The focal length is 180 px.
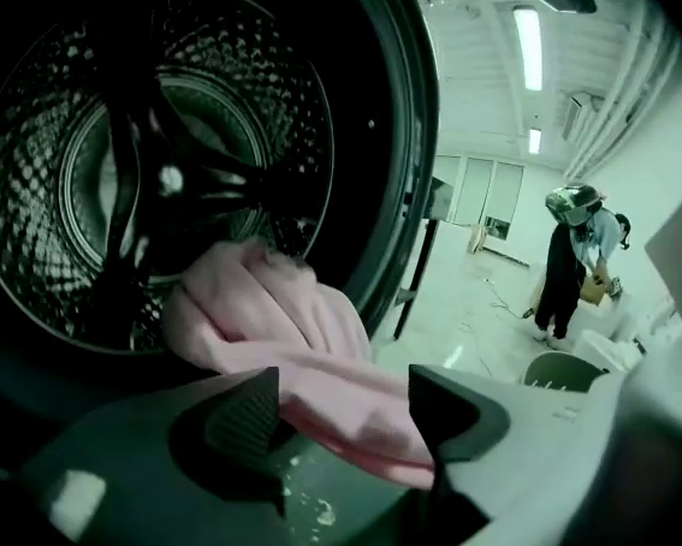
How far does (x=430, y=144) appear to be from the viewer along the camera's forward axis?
0.586ft

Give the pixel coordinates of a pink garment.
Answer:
(284,326)

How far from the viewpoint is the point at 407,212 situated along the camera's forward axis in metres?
0.209

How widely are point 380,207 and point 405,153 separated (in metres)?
0.066

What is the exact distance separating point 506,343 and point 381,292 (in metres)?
1.557

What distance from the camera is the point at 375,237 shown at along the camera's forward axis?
0.196 meters

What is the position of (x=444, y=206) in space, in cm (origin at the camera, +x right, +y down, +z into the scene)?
(38.5, -25.6, 60.6)

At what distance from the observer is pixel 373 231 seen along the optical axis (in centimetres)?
19.4

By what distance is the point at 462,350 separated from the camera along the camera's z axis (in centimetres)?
97.2

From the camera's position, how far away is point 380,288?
0.232 meters

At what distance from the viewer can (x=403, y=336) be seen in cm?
105.8

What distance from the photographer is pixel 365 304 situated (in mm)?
224

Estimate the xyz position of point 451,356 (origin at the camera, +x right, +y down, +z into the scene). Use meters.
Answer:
(0.662, 0.502, 0.922)

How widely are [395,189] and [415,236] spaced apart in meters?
0.082
